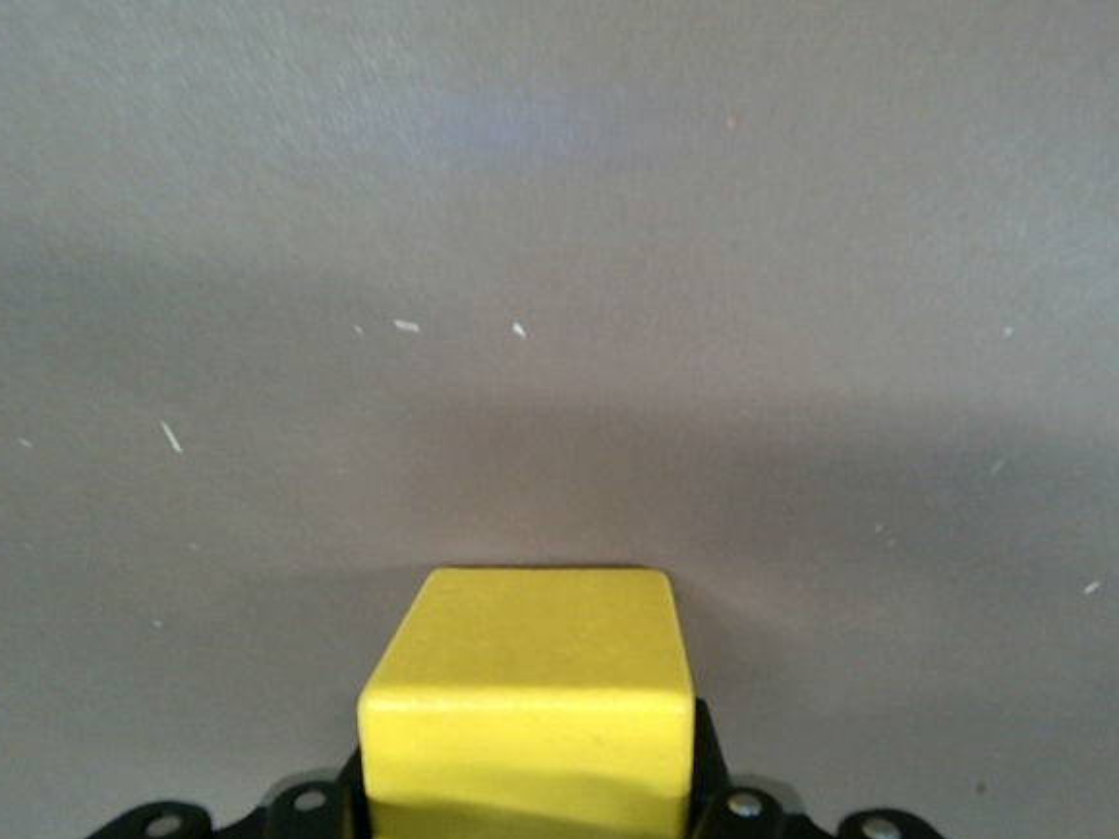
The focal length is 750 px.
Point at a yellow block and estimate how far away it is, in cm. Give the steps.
Location: (526, 710)
Edge pixels: (362, 748), (690, 748)
Size in the image = 690 - 362 = 328 px
Real size ≈ 5.0 cm
Distance from the camera = focal length × real size / size in the image = 750 × 5.0 / 328 = 11.4 cm
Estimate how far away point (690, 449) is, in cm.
15.0
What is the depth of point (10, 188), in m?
0.14
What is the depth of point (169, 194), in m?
0.14
